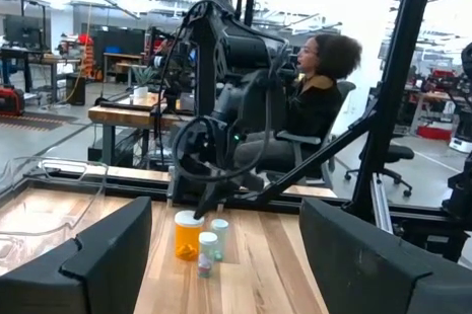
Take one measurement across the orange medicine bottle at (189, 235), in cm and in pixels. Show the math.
Actual span ~ 7.8 cm
Endpoints: (189, 211), (189, 260)
Span in pixels = 260 - 211 = 49 px
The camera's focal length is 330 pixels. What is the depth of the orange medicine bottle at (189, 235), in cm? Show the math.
Depth = focal length * actual span / span in pixels = 330 * 7.8 / 49 = 52.5 cm
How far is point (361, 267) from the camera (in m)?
0.07
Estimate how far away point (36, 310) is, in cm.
4.4
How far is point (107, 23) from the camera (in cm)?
460.2
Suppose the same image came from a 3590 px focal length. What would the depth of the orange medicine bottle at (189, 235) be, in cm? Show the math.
Depth = focal length * actual span / span in pixels = 3590 * 7.8 / 49 = 571.5 cm
